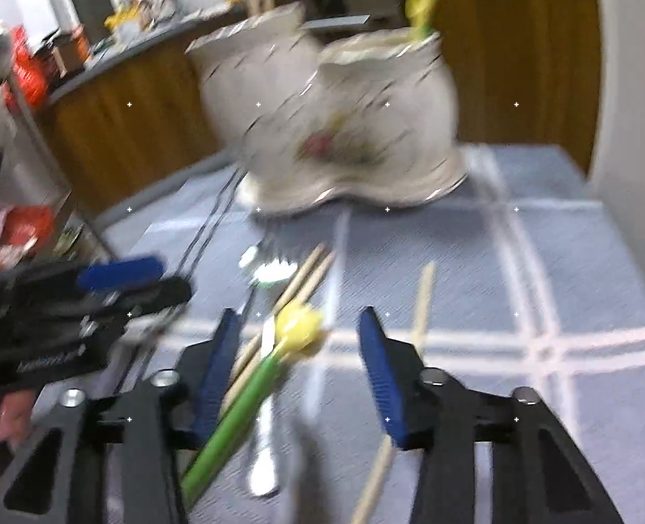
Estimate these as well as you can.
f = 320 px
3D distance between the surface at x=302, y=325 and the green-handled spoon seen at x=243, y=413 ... 5.6 centimeters
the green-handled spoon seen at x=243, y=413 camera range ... 14.1 centimeters
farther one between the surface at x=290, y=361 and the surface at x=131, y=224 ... the surface at x=131, y=224
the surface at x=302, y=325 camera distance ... 16.7 centimeters
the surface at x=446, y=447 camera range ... 5.7 centimeters
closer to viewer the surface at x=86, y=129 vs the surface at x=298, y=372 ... the surface at x=298, y=372
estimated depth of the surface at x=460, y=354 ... 14.6 centimeters
